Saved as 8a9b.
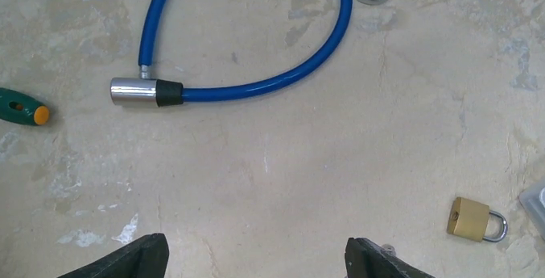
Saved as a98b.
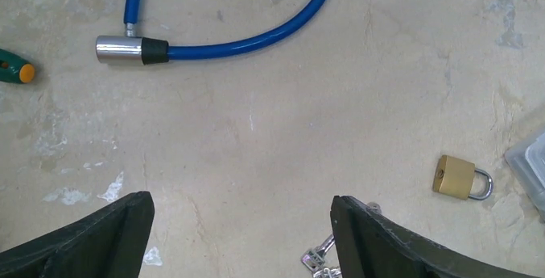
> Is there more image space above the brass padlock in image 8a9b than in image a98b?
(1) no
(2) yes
2
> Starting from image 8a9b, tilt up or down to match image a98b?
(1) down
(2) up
1
